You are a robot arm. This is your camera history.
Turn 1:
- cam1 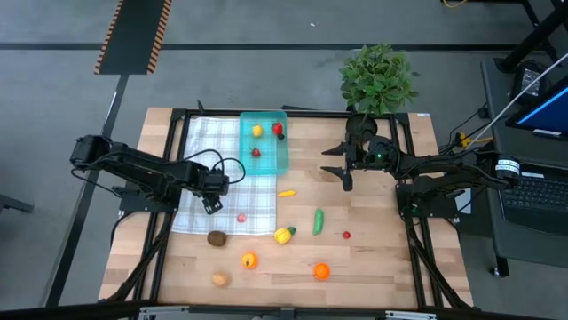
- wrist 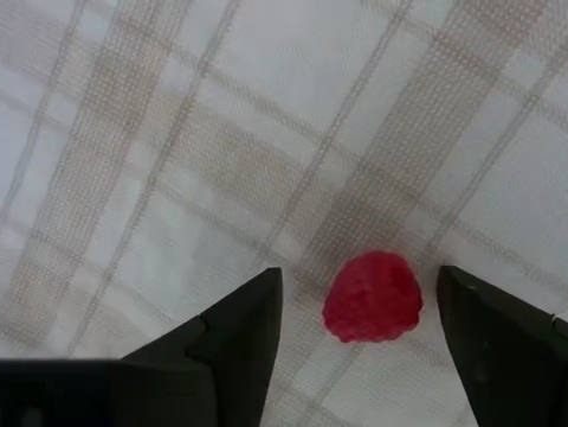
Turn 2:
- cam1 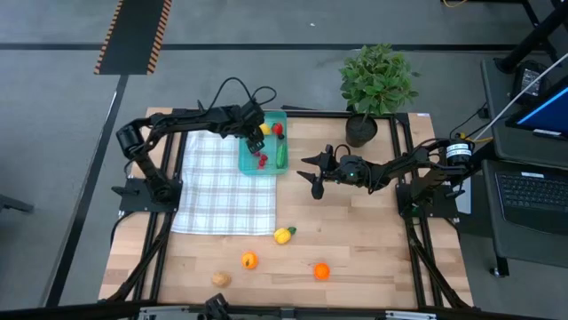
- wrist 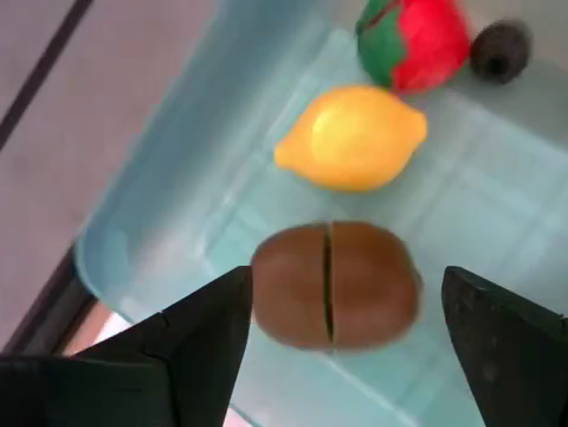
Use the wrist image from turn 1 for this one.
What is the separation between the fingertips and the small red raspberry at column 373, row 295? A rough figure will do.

15 millimetres

